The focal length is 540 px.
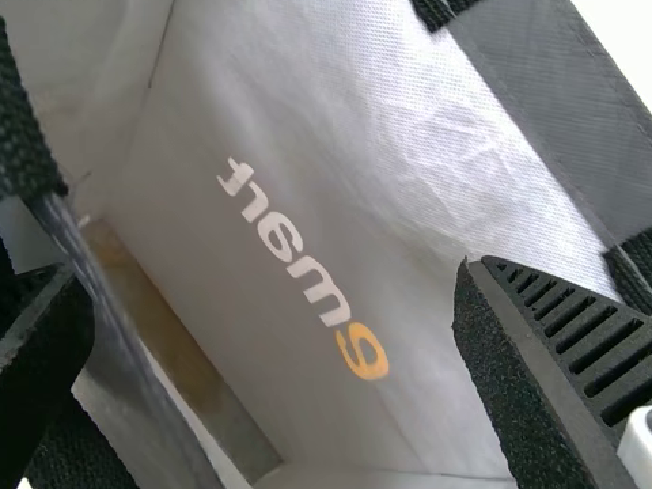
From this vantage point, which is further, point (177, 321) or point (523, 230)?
point (177, 321)

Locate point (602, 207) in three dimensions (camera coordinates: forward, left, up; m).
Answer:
(0.166, -0.086, 0.012)

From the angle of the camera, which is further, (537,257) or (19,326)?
(537,257)

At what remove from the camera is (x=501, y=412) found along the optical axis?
0.299 feet

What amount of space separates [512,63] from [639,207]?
0.188 feet

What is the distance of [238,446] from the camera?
0.452m

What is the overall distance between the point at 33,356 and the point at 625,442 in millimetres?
87

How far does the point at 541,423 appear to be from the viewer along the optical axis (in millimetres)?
75

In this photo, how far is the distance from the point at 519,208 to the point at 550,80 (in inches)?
1.73

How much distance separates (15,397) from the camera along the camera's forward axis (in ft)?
0.264

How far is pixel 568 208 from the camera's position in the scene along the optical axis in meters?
0.173

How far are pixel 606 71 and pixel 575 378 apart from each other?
0.107m

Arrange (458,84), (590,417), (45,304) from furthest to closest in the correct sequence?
1. (458,84)
2. (45,304)
3. (590,417)

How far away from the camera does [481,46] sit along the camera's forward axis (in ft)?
0.545

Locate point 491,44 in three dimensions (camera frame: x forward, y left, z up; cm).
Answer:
(16.4, -5.1, 6.2)

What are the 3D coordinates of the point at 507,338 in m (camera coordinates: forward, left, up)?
(0.088, -0.030, -0.015)

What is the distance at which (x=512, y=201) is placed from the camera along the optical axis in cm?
18.4

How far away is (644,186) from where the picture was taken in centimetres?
15.7

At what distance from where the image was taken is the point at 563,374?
78 millimetres

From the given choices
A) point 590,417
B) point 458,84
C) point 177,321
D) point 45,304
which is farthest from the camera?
point 177,321

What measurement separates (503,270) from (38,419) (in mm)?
91

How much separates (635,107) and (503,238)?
0.060 metres

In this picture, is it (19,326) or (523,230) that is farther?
(523,230)
